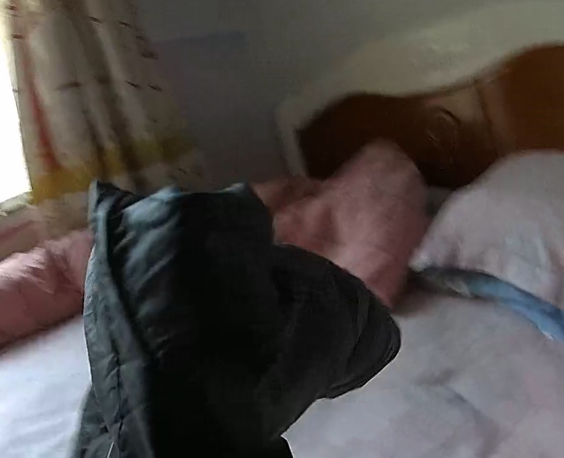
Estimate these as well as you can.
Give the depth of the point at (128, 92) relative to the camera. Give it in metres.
1.065
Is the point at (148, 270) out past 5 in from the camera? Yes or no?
no
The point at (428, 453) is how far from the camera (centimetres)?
25.8
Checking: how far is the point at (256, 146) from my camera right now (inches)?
57.7
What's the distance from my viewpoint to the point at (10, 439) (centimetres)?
34.8
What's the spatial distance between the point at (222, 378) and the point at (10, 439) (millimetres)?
497
